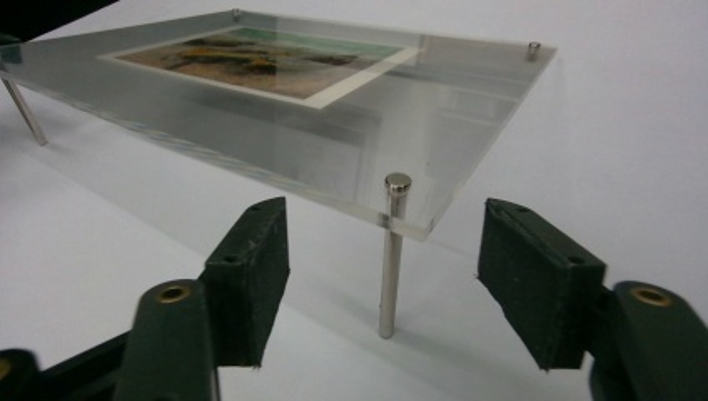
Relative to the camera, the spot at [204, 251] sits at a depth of 18.3 cm.
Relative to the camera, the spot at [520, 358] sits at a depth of 13.0 cm.
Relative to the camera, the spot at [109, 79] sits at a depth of 19.9 cm.
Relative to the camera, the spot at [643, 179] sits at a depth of 17.8 cm.
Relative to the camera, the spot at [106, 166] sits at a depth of 24.5 cm.
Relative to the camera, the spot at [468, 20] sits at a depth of 32.4 cm.
